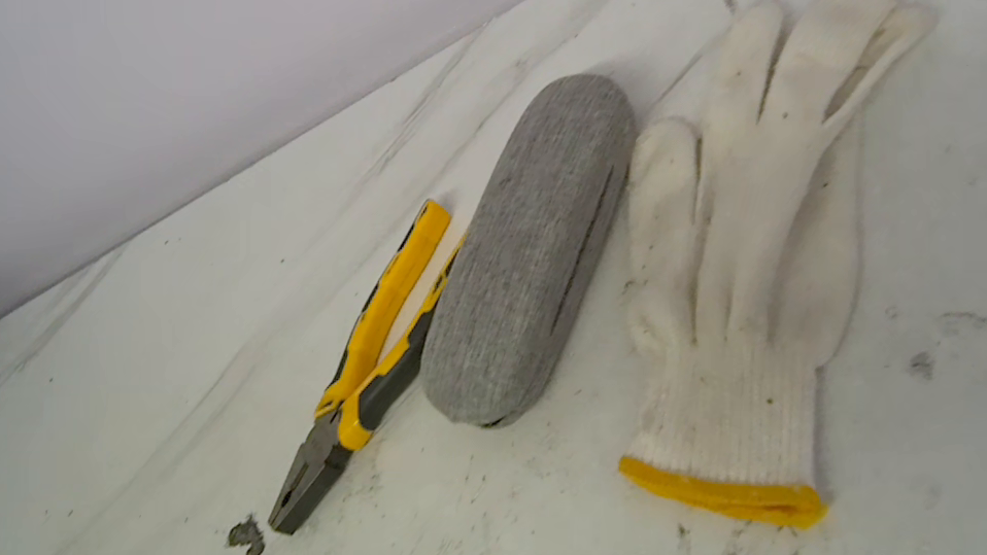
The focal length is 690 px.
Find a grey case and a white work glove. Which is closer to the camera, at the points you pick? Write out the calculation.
Grey case: at (539, 229), depth ~ 29.4 cm
White work glove: at (745, 207), depth ~ 26.1 cm
Comparison: 26.1 < 29.4
Answer: white work glove
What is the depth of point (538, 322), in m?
0.284
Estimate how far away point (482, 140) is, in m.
0.398
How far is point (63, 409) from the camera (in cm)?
55.0
